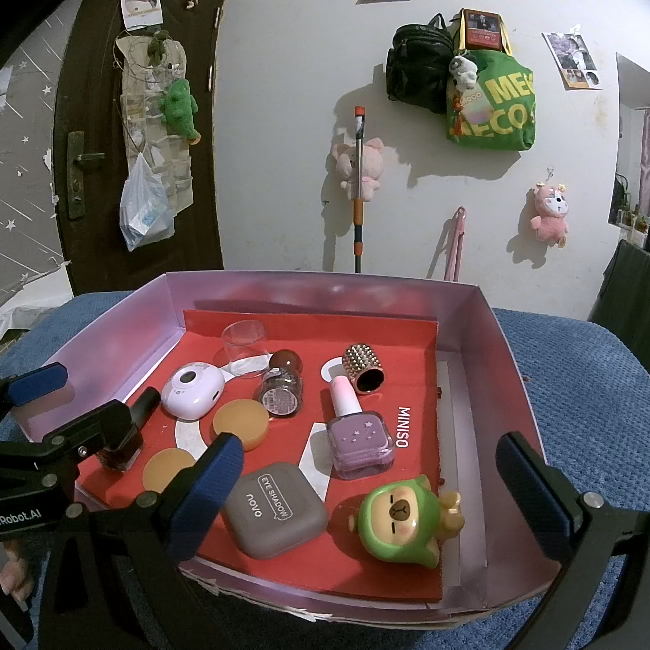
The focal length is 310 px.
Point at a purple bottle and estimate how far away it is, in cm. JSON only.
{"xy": [363, 450], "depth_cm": 16.2}
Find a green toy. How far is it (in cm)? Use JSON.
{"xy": [402, 522], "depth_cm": 11.4}
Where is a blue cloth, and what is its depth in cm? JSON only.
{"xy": [608, 425], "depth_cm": 19.3}
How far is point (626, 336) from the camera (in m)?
0.944
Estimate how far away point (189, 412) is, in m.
0.187
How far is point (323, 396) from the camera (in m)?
0.227
